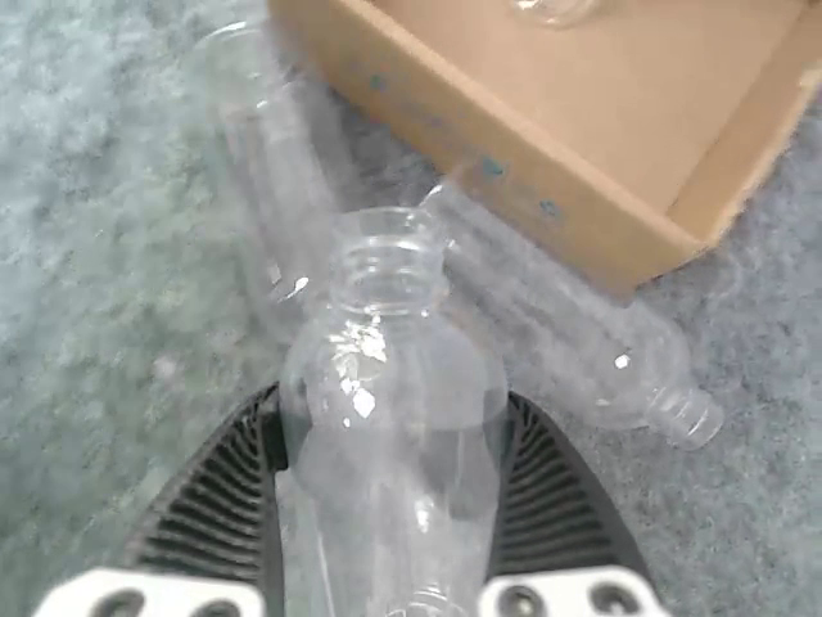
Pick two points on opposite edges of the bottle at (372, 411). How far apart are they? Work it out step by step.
Actual span ≈ 4.6 cm
Endpoints: (281, 411), (504, 411)
Span in pixels = 504 − 281 = 223 px
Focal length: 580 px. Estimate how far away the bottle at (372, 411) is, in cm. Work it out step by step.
Depth = focal length × actual span ÷ span in pixels = 580 × 4.6 ÷ 223 = 12.0 cm
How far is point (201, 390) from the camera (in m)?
0.191
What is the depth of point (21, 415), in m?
0.187
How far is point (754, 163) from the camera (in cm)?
16.2
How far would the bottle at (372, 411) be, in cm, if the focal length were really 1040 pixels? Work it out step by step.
Depth = focal length × actual span ÷ span in pixels = 1040 × 4.6 ÷ 223 = 21.5 cm
